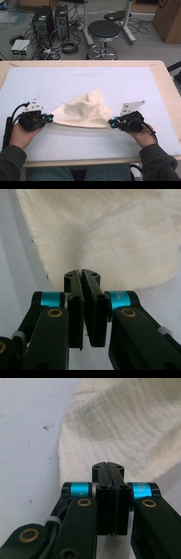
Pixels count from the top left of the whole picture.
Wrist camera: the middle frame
Q: From the camera, how far is the cloth at (116, 234) in inches? No need to be exact. Leave out the unit.
A: 7
Q: Quick one: depth of the spot at (28, 210) in inches? No need to be exact. Leave out the unit.
A: 7
Q: I'm trying to figure out if the spot at (13, 254) or the spot at (65, 313) is closer to the camera. Which?
A: spot at (65, 313)
Q: Say which is nearer to the lens: the spot at (31, 195) or the spot at (38, 326).
A: spot at (38, 326)
Q: What's the camera depth reading for the spot at (76, 314) in inches? No need to be exact. Leave out the unit.
A: 3
Q: Is distance camera to the spot at (141, 234) smaller than 10 inches? Yes or no?
A: yes
Q: How far from the cloth at (116, 234) is the spot at (76, 314) in inches? No need to be exact. Leave out the unit.
A: 5
